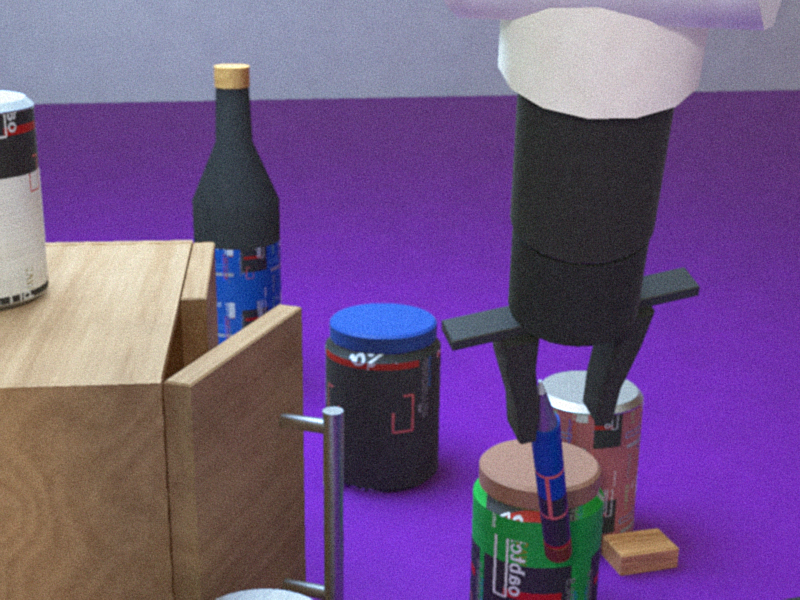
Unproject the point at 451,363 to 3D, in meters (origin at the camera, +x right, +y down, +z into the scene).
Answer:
(0.052, 0.064, 1.147)

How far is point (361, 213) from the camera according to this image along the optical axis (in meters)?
1.769

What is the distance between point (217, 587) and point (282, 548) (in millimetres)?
78

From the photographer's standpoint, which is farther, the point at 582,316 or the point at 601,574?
the point at 601,574

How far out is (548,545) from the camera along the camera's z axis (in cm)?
60.1

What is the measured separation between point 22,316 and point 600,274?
320 mm

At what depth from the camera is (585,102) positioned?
388 millimetres

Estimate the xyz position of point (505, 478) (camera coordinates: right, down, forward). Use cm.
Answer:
(6.2, 10.4, 66.8)

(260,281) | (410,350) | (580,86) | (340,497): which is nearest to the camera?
(580,86)

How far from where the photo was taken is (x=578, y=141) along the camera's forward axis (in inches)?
16.04

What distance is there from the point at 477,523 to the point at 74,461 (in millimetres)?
263

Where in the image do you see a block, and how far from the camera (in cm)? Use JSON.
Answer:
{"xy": [639, 552], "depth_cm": 76.4}

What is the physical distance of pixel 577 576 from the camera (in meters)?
0.675

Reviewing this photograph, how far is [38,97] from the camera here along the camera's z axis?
2872 millimetres

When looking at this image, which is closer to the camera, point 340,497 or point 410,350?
point 340,497

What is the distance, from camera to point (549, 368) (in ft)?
3.729

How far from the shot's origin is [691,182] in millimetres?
2028

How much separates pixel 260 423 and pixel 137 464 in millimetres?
82

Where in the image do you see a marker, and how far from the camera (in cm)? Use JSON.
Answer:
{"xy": [551, 481], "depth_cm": 56.0}
